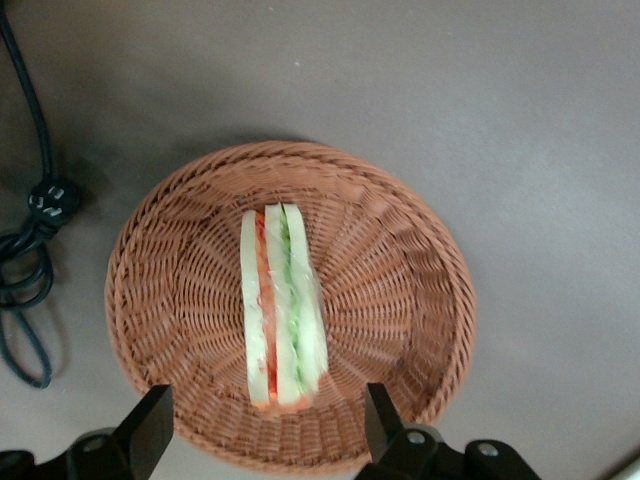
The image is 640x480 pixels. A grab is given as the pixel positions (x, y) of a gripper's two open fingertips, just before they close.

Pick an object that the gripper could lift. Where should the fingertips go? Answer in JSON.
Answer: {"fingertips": [[226, 359], [345, 341]]}

